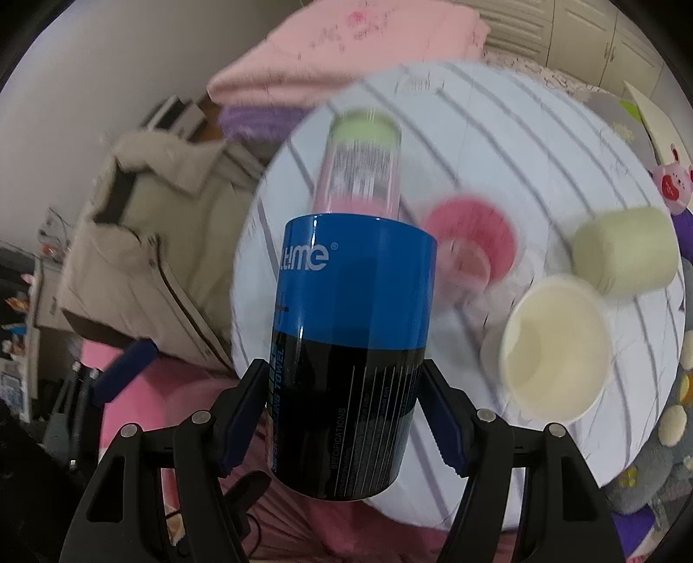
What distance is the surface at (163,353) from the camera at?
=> Estimated at 48.8 cm.
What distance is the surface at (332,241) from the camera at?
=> Estimated at 8.5 cm.
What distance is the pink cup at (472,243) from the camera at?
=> Estimated at 18.7 cm.
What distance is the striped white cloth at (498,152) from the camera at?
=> Estimated at 20.6 cm.
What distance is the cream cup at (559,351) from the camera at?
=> Estimated at 13.2 cm.
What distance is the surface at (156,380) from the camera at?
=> Estimated at 49.1 cm.
